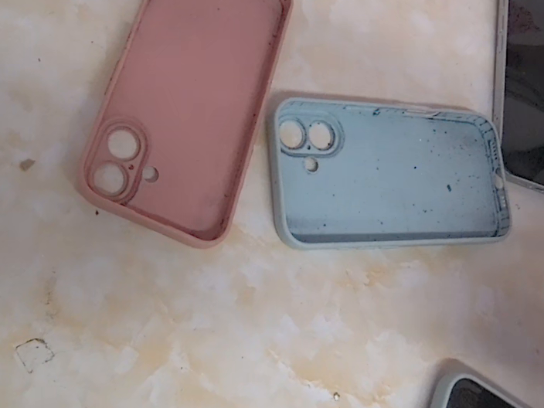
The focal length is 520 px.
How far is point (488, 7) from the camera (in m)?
0.35
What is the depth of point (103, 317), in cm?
22.9
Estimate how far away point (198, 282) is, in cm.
24.6
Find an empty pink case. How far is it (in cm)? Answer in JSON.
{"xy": [186, 88], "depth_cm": 26.1}
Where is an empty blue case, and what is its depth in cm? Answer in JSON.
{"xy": [391, 173], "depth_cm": 29.3}
